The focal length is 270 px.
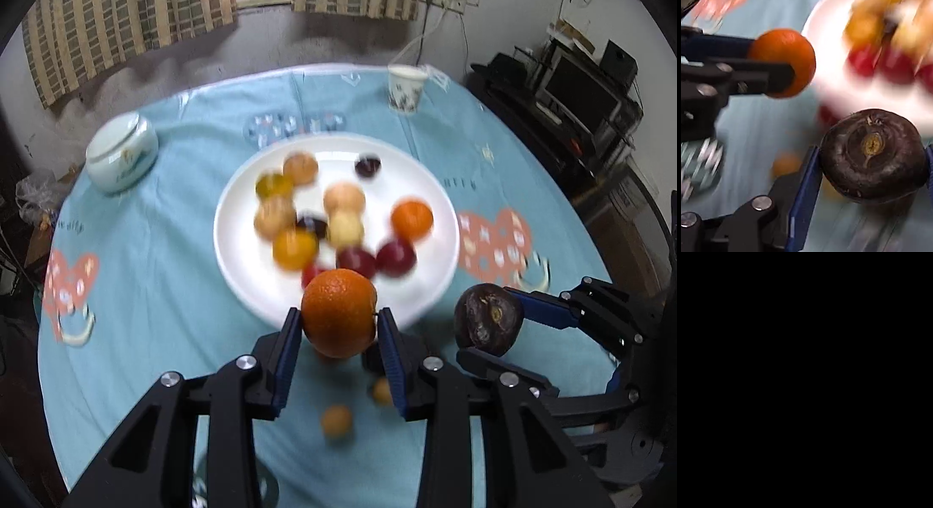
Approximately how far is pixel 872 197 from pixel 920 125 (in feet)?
0.328

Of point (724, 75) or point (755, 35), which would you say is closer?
point (724, 75)

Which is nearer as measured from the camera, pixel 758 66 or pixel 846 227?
pixel 758 66

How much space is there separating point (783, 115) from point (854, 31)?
114 millimetres

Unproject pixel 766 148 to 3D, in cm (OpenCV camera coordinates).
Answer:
(-4.1, 2.3, 26.7)

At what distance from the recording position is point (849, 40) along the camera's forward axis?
26.1 cm

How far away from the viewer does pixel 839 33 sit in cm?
29.9

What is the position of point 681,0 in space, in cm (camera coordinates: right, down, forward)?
(-122.0, -105.4, 206.3)

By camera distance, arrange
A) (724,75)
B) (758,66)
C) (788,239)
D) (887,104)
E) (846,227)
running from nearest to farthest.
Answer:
(788,239) < (724,75) < (758,66) < (846,227) < (887,104)

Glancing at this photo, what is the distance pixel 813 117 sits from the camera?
0.265m

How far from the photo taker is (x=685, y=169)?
0.292m

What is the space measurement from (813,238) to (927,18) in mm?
235

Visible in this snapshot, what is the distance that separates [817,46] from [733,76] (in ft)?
0.595

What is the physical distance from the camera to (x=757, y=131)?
0.281 metres

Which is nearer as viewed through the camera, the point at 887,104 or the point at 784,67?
the point at 784,67

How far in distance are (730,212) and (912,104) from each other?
201mm

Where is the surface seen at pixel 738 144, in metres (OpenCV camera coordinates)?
(-0.075, 0.021, 0.283)

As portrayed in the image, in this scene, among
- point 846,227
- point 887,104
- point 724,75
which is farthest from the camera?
point 887,104

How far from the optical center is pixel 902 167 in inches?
4.08

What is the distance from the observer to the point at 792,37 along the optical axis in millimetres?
155

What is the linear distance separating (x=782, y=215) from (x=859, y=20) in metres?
0.226

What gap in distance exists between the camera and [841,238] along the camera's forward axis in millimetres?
202

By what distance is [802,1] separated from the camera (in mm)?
369
